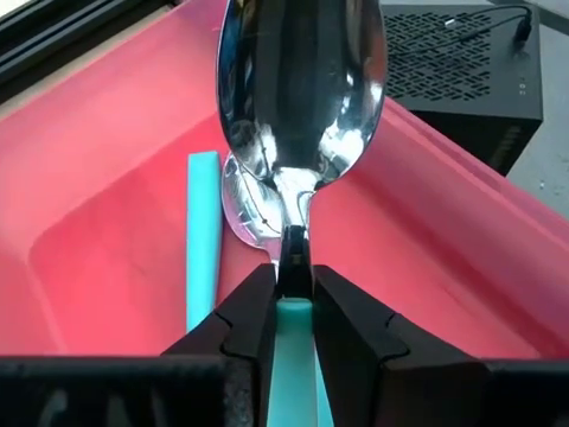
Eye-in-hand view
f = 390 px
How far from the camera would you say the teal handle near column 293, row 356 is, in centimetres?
It's 9.6 centimetres away.
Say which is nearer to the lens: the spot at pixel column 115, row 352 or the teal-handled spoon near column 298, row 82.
the teal-handled spoon near column 298, row 82
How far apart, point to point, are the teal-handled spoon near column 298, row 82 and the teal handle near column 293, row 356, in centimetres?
Roughly 7.1 centimetres in a straight line.
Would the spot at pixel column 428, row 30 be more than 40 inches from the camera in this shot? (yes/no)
No.
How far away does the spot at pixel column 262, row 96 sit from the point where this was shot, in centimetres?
10.4 centimetres from the camera.
